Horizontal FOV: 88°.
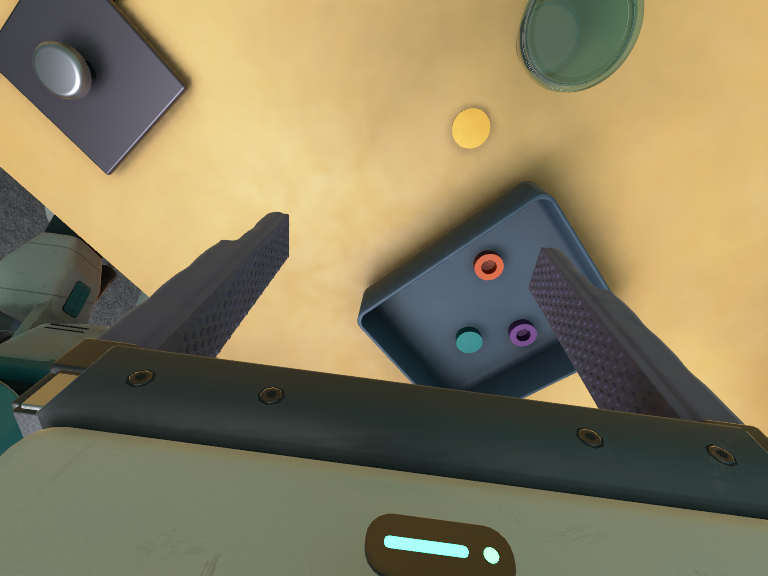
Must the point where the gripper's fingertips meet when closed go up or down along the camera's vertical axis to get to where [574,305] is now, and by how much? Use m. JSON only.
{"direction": "down", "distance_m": 0.026}

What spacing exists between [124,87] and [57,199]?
0.120 m

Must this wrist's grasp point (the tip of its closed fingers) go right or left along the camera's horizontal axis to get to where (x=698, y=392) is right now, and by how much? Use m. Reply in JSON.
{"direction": "right", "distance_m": 0.070}

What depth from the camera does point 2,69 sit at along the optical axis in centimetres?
26.9

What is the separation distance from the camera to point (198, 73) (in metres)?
0.272

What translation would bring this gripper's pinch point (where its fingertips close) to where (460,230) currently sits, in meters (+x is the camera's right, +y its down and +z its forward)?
(0.041, -0.023, 0.080)

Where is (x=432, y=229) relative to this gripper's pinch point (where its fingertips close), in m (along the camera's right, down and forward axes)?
(0.024, -0.027, 0.105)

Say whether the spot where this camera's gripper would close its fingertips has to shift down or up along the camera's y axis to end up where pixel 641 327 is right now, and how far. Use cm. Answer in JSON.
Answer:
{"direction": "down", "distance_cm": 3.2}

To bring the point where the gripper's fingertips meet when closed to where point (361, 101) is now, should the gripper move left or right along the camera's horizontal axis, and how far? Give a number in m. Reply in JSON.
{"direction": "left", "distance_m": 0.030}

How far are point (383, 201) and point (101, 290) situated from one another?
812 millimetres

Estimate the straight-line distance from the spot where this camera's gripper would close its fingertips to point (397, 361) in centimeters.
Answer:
13.1

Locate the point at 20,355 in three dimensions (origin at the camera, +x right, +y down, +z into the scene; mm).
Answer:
(-498, 92, 542)

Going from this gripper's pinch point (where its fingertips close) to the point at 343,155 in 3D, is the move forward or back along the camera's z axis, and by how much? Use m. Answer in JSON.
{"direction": "forward", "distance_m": 0.084}

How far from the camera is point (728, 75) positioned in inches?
9.98

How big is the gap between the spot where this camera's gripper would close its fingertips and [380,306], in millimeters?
135

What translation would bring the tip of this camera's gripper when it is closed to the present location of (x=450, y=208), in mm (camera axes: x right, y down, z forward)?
(37, -42, 96)

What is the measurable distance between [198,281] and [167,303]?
0.048ft

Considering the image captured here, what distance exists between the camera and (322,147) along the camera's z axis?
0.289m

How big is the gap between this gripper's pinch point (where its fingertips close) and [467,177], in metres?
0.116

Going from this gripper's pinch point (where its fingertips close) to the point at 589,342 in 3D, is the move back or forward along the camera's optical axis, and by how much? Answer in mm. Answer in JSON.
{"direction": "back", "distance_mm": 65}
